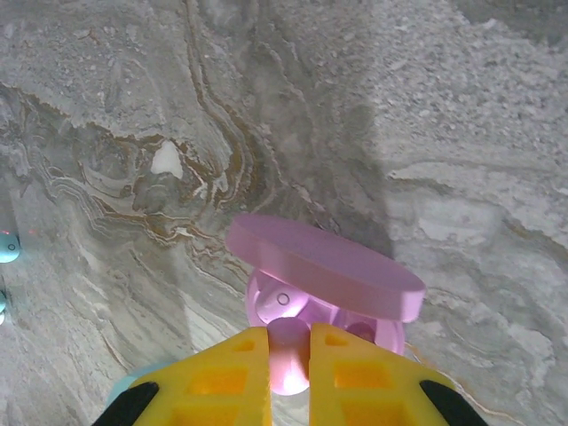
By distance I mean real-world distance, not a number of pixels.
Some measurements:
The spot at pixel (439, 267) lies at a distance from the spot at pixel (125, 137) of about 0.17 m.
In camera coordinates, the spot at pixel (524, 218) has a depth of 0.11 m.
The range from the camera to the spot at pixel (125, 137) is 0.19 m.
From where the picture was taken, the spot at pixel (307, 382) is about 0.09 m away.
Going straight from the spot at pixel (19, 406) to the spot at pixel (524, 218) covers 0.31 m.
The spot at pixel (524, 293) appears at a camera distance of 0.11 m.
